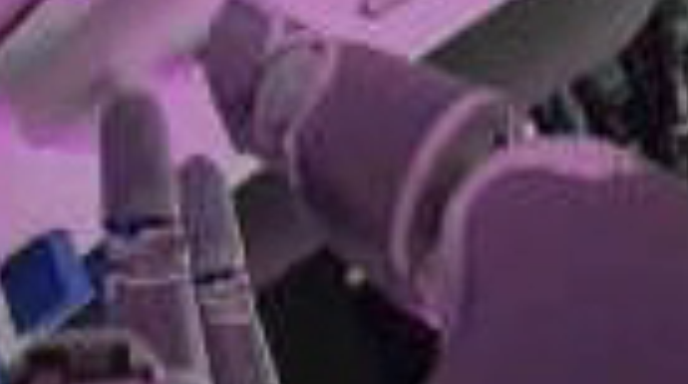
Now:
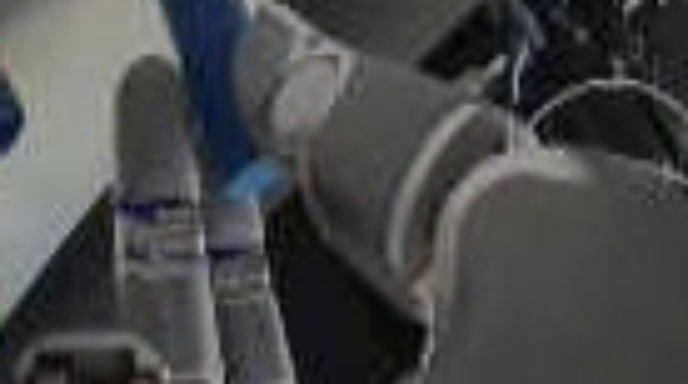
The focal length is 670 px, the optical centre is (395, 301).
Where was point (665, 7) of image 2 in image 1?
out of view
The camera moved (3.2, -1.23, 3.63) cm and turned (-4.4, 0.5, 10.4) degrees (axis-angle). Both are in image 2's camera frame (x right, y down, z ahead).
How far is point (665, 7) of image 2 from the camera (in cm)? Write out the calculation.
In image 1: out of view, so can't triangulate
Estimated depth ≈ 138.4 cm
